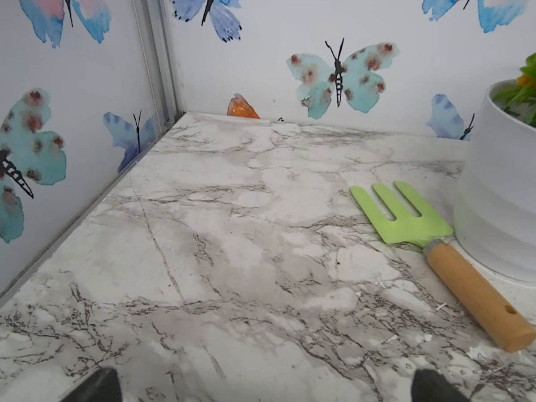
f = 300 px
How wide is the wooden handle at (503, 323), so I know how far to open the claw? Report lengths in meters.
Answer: 0.023m
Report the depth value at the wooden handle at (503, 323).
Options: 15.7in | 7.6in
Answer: 7.6in
